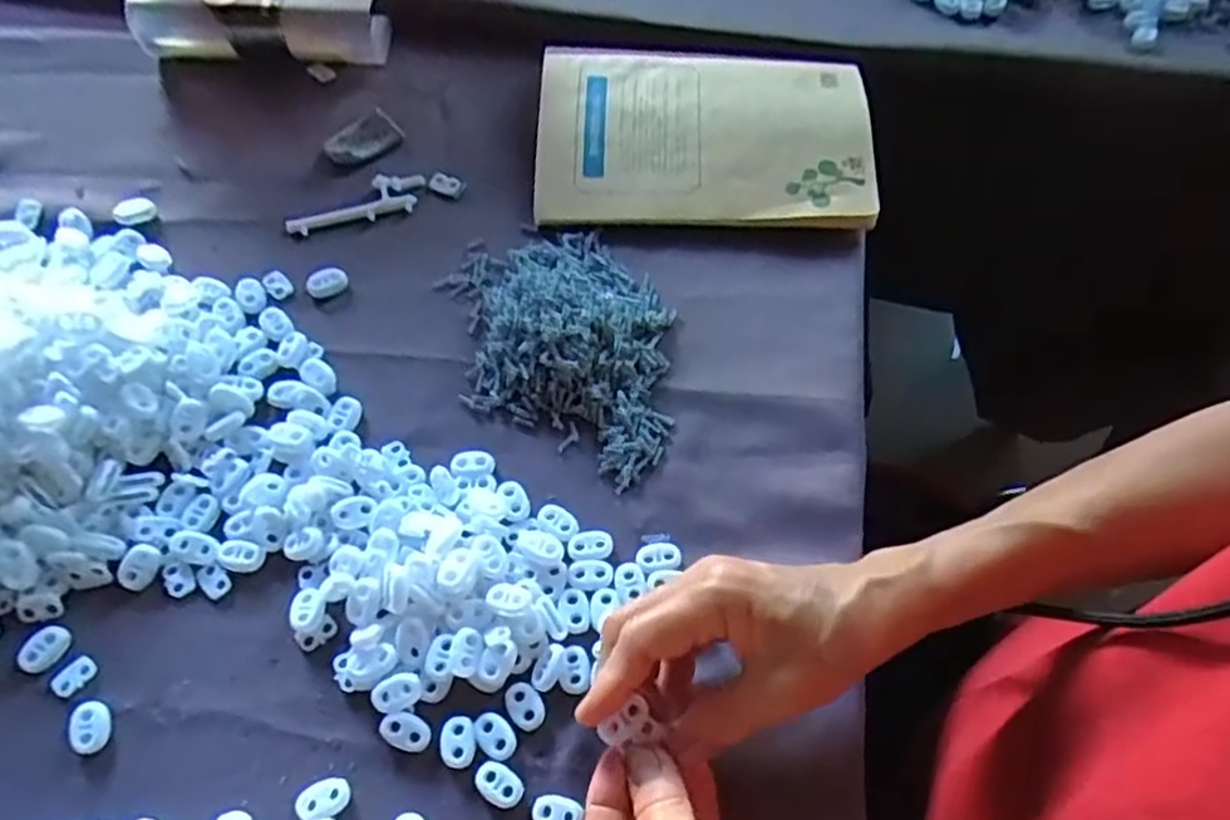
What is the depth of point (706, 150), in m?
0.480
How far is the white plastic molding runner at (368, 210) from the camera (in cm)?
47.5
